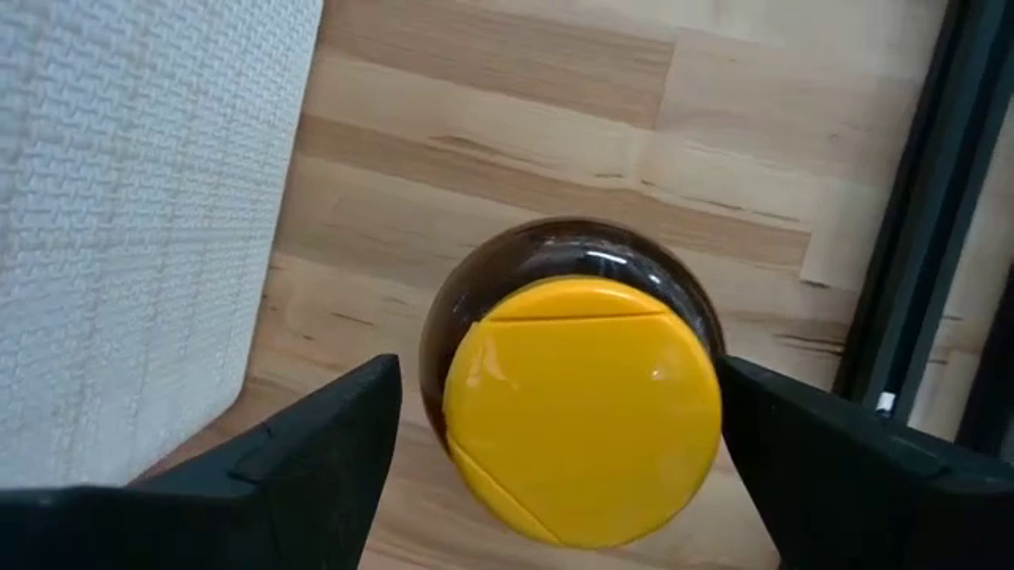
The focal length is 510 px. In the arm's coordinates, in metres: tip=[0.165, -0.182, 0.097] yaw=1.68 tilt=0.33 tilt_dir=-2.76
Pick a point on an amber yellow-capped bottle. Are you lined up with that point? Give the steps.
Amber yellow-capped bottle: pixel (572, 333)
Spot straight below the gripper: (563, 372)
Offset right in the image ≈ 0.001 m
Offset up in the image ≈ 0.011 m
Image right, in the arm's axes = (cos(yaw), sin(yaw)) = (cos(1.68), sin(1.68)) = (-0.109, 0.994)
Image up, in the arm's axes = (-sin(yaw), cos(yaw)) = (-0.994, -0.109)
Move = offset right * image right + offset up * image up = 0.001 * (-0.109, 0.994) + 0.011 * (-0.994, -0.109) = (-0.011, 0.000) m
New position = tip + move = (0.165, -0.182) + (-0.011, 0.000) = (0.154, -0.182) m
Length of the move = sqrt((-0.011)^2 + 0.000^2) = 0.011 m
Lined up (within 0.02 m)? 0.011 < 0.02, so yes
